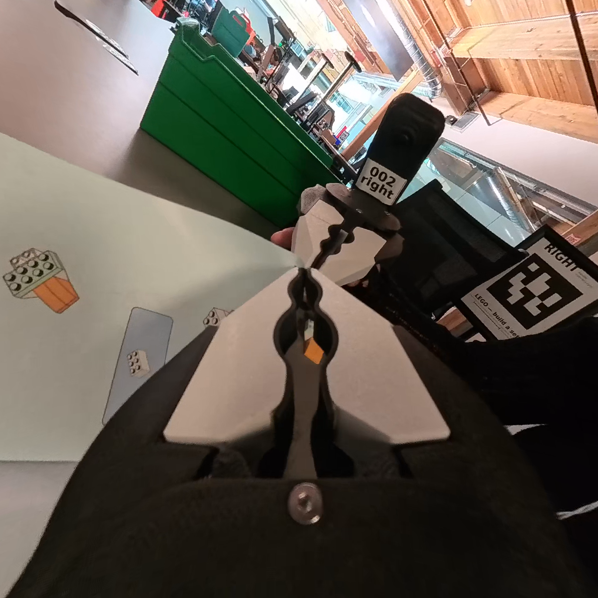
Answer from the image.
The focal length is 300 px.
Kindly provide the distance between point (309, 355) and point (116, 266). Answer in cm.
15.8 centimeters.
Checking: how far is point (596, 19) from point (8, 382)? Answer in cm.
496.0 centimeters.
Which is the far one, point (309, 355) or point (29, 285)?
Point (309, 355).
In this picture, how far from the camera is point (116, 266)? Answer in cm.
14.5 centimeters.
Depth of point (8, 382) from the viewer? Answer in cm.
10.2 centimeters.
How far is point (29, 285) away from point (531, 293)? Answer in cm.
99.8 centimeters.
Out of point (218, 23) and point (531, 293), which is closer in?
Point (531, 293).
